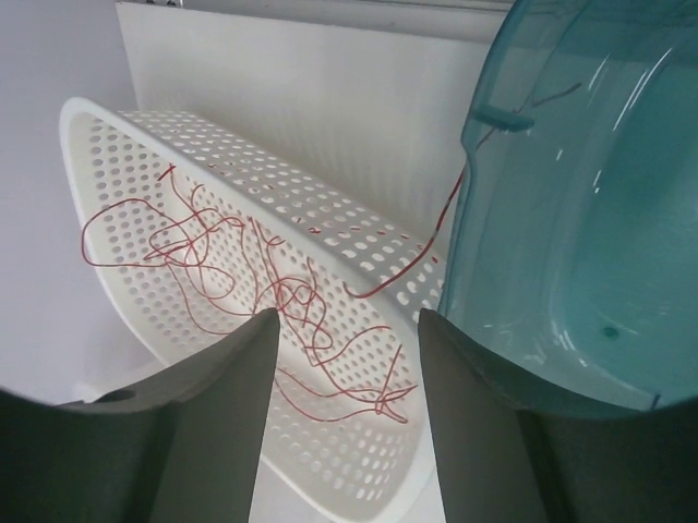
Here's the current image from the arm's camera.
right of the claw: the basket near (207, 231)?
no

How far does the TCP still need to travel forward to reach the level of the basket? Reply in plain English.
Moving straight along its axis, the tool tip reaches the level of the basket after 20.3 centimeters.

